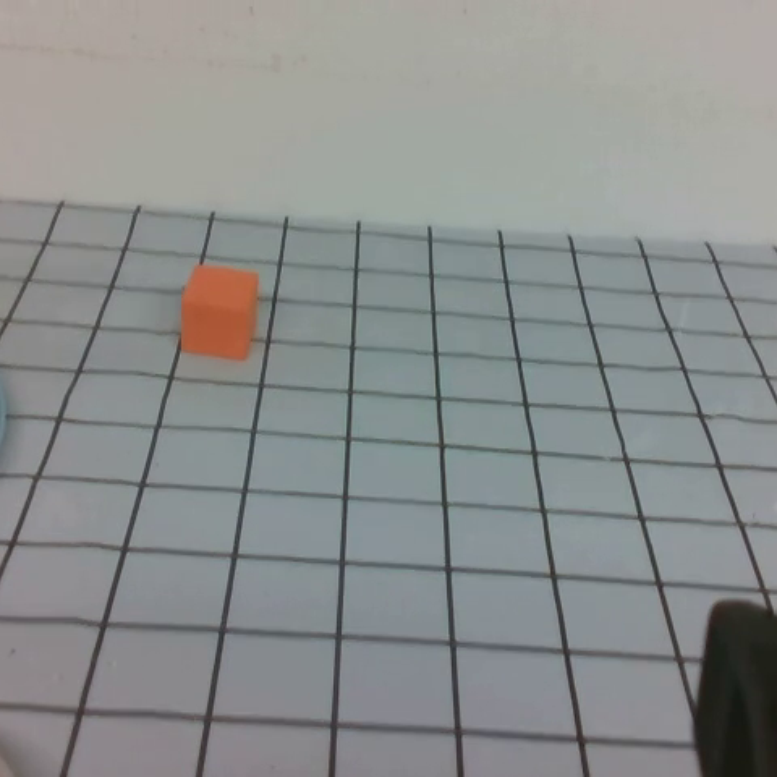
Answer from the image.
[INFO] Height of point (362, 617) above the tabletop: 0.0 in
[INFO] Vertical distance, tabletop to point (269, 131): 2.2 in
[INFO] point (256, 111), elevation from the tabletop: 2.7 in
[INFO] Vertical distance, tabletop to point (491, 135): 2.6 in
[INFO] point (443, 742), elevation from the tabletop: 0.0 in
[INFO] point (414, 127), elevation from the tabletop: 2.6 in
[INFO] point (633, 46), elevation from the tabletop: 5.0 in
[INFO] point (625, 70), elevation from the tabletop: 4.5 in
